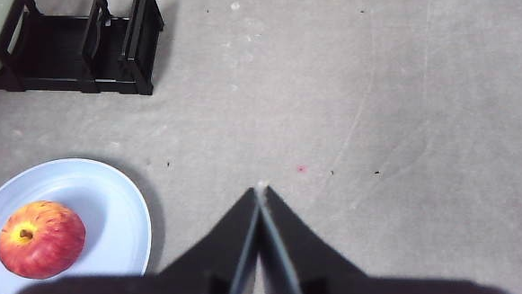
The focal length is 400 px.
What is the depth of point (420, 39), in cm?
57.0
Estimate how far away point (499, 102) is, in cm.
52.3
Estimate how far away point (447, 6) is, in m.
0.59
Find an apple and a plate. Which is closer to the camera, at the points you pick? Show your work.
Apple: pixel (41, 237), depth: about 38.0 cm
Plate: pixel (109, 203), depth: about 46.5 cm
Comparison: 38.0 < 46.5
Closer to the camera: apple
